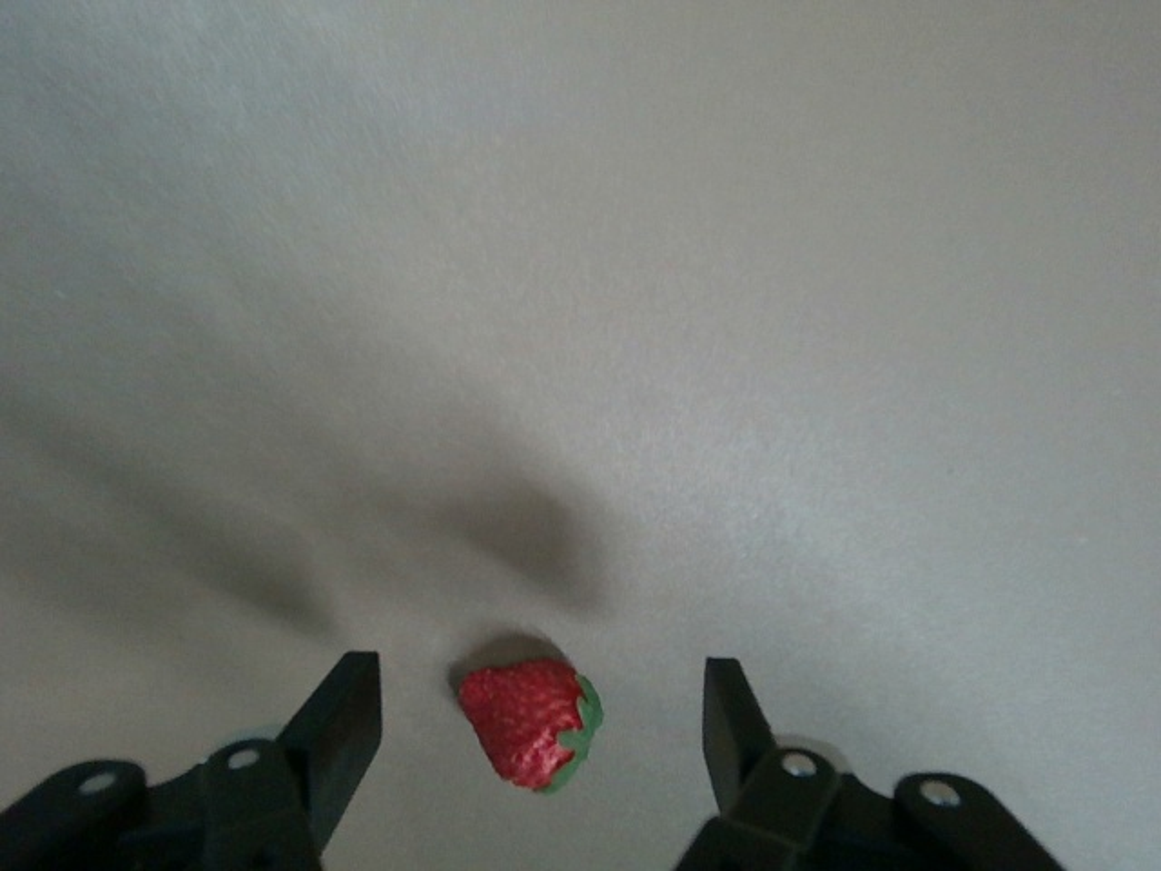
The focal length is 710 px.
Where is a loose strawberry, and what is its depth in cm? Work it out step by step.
Position in the image: (528, 723)
Edges: (508, 663), (570, 776)
Size in pixels = sqrt((570 - 508)^2 + (776 - 663)^2) = 129 px
Physical size ≈ 3.1 cm
Distance from the camera = focal length * physical size / size in pixels = 710 * 3.1 / 129 = 17.1 cm
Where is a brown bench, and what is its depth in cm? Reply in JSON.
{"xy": [726, 273], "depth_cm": 18.2}
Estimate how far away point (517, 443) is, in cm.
18.0
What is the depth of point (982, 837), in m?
0.09
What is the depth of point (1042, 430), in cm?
20.5
